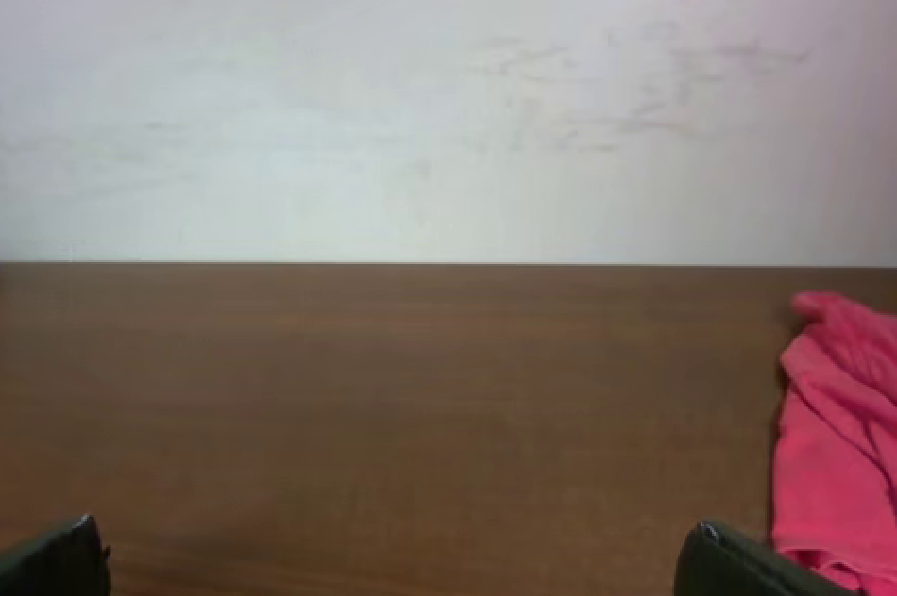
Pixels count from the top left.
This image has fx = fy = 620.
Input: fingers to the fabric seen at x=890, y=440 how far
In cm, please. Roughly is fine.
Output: 38
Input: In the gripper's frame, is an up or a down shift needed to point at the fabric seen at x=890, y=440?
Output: down
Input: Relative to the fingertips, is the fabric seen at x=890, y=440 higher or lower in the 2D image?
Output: higher
